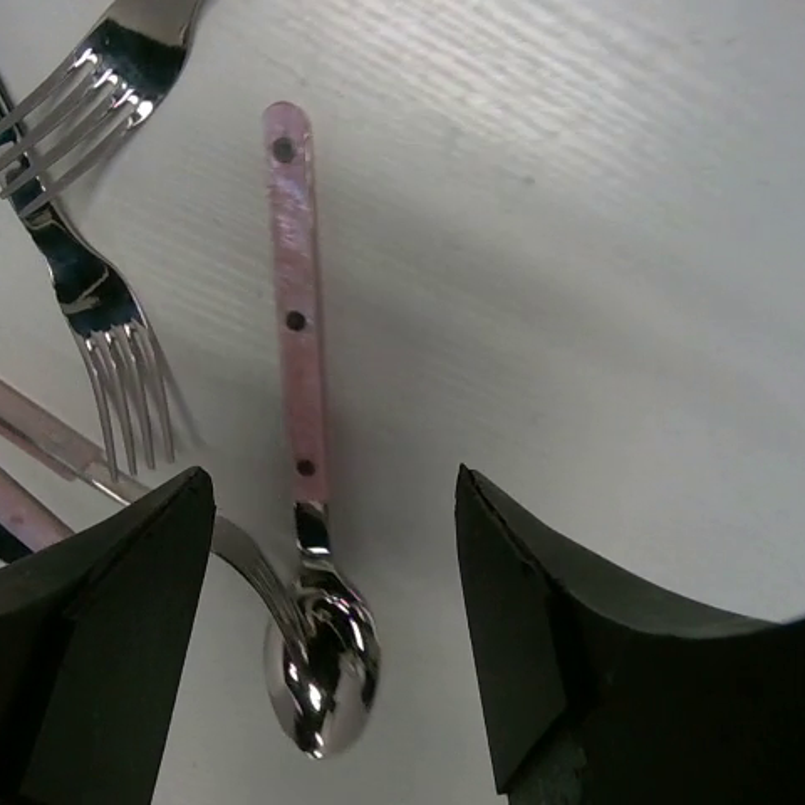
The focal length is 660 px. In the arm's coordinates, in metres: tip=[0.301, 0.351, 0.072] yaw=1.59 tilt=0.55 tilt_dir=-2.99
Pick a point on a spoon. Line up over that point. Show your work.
Spoon: pixel (321, 663)
Going straight down, the gripper lands at: (357, 402)
Offset right in the image ≈ -0.011 m
Offset up in the image ≈ -0.089 m
Image right, in the arm's axes = (cos(yaw), sin(yaw)) = (cos(1.59), sin(1.59)) = (-0.019, 1.000)
Image up, in the arm's axes = (-sin(yaw), cos(yaw)) = (-1.000, -0.019)
Move = offset right × image right + offset up × image up = -0.011 × (-0.019, 1.000) + (-0.089) × (-1.000, -0.019) = (0.089, -0.009) m
New position = tip + move = (0.301, 0.351) + (0.089, -0.009) = (0.390, 0.342) m
Distance to move = √(0.089² + (-0.009)²) = 0.089 m
Lined up before the move (within 0.02 m)? 0.089 ≥ 0.02, so no
